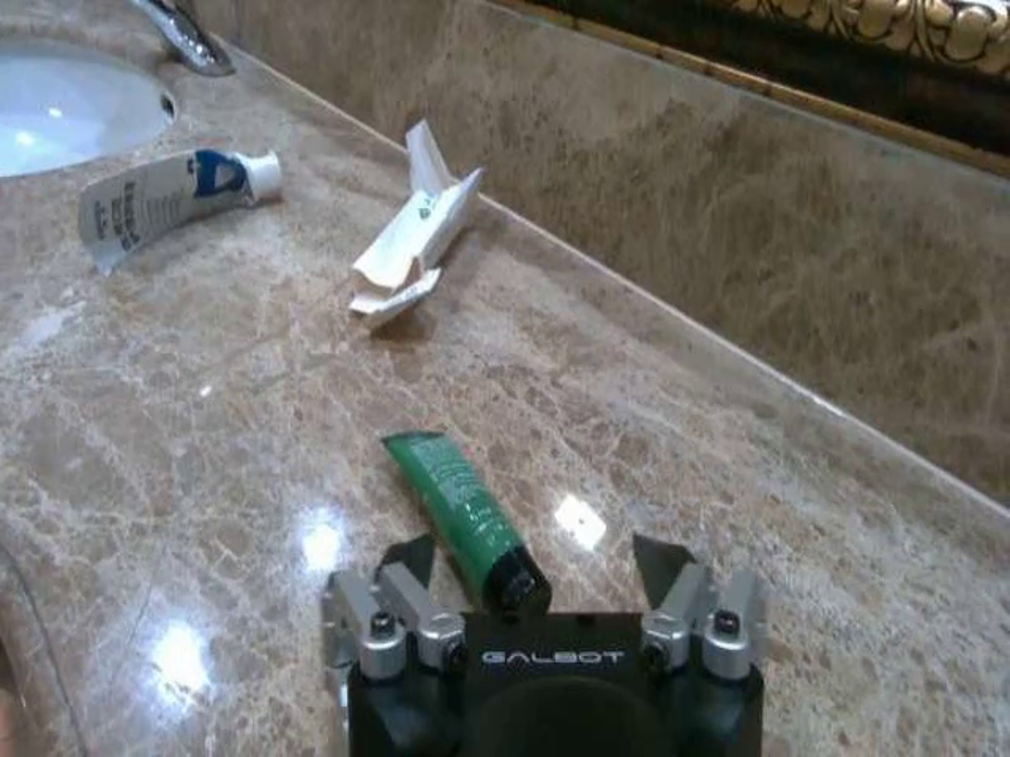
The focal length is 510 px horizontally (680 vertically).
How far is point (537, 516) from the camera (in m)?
0.253
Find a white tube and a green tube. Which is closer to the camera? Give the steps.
White tube: at (164, 190), depth ≈ 36.8 cm
Green tube: at (461, 513), depth ≈ 21.9 cm
Depths: 21.9 < 36.8
Closer: green tube
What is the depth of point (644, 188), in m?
0.379
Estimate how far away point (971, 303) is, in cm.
27.4
